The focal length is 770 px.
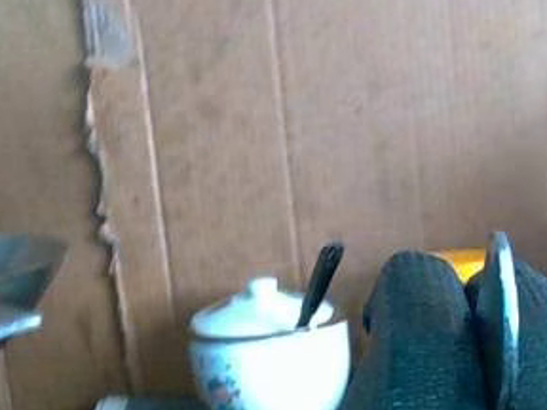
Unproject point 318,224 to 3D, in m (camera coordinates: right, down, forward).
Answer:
(0.037, 0.016, 0.633)

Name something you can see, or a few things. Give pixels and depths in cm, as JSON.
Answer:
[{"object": "shallow round steel dish", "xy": [498, 317], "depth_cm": 7.3}]

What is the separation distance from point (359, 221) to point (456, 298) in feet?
1.782

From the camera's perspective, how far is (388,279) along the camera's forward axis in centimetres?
9.1

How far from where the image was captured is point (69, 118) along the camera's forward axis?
26.62 inches

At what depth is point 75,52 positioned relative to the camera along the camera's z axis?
66.7 cm

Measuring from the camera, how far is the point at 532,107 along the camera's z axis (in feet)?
1.919

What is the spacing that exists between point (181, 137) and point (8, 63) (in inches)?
6.22

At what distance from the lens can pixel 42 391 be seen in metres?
0.693

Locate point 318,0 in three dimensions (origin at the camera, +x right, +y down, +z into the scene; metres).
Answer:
(0.036, -0.161, 0.616)

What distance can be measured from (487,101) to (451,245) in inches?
4.66

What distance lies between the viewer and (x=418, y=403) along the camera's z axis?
64mm

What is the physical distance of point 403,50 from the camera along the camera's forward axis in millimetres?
604

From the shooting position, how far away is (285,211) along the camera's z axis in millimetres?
638

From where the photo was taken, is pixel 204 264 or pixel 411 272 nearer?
pixel 411 272

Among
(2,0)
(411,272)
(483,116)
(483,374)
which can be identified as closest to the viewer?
(483,374)

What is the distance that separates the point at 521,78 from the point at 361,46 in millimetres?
128
